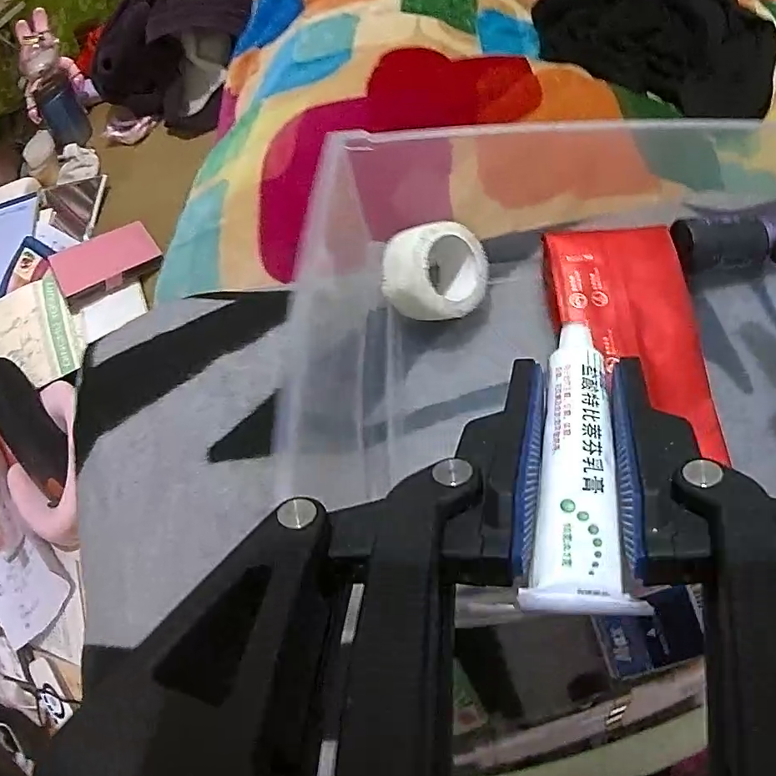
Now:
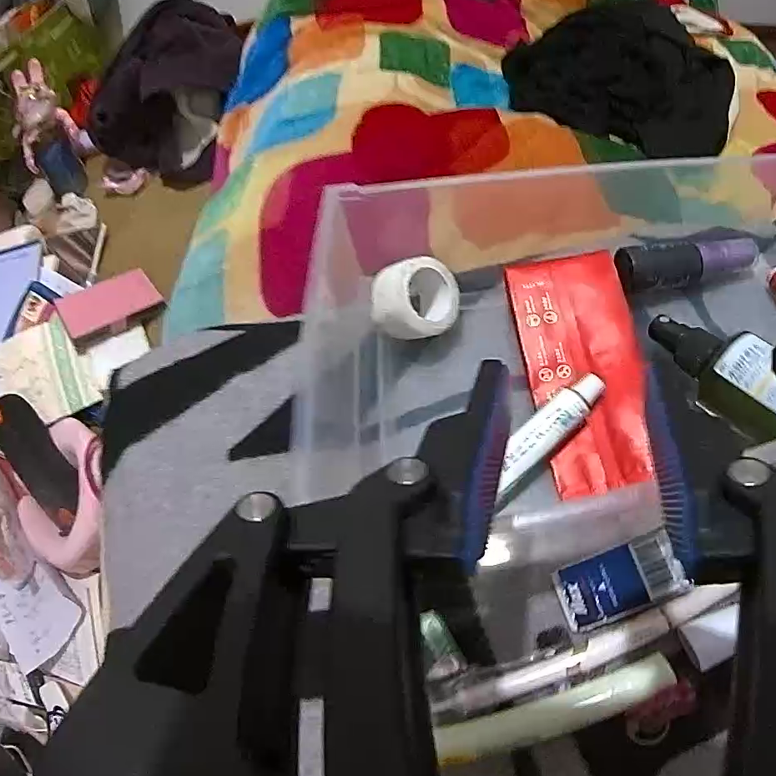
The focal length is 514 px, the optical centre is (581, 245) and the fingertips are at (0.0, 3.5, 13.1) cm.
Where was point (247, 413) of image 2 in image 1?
[233, 399]
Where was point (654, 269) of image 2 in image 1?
[717, 246]
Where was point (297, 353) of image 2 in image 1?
[290, 330]
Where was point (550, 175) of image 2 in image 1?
[585, 130]
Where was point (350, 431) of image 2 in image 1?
[351, 427]
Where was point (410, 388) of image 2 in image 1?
[425, 378]
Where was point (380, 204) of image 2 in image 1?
[395, 156]
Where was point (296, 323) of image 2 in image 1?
[287, 293]
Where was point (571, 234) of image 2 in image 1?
[608, 197]
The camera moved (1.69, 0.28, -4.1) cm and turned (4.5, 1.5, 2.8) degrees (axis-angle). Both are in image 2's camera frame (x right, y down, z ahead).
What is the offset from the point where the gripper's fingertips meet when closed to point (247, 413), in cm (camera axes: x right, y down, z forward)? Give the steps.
Same point in image 1: (233, 399)
Lens distortion: noticeable, but triangulation still works here
Without the rotation = (233, 399) rotated by (-4.5, -1.5, -2.8) degrees = (212, 466)
Disparity in y = 466 − 413 = 53 px
Pixels from centre = 466 − 245 = 221 px
Depth = (focal length × move down − pixels from centre × move ahead) / disparity = (514 × 0.28 − 221 × (-4.1)) / 53 = (143.92 − (-906.1)) / 53 = 1050.02 / 53 = 19.8 cm
Right of the camera ≈ -15.9 cm
Down from the camera ≈ 8.0 cm
Offset = (right, down, depth) − fingertips = (-15.9, 8.0, 19.8) − (0.0, 3.5, 13.1) = (-15.9, 4.5, 6.7) cm
Between the fingers? no
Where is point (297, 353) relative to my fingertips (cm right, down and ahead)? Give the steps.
Same point in image 1: (290, 330)
Lens distortion: too large to triangulate
Estimated depth ≈ 23.0 cm
Right of the camera ≈ -14.5 cm
Down from the camera ≈ 5.5 cm
Offset = (right, down, depth) − fingertips = (-14.5, 5.5, 23.0) − (0.0, 3.5, 13.1) = (-14.5, 2.0, 9.9) cm
Between the fingers? no
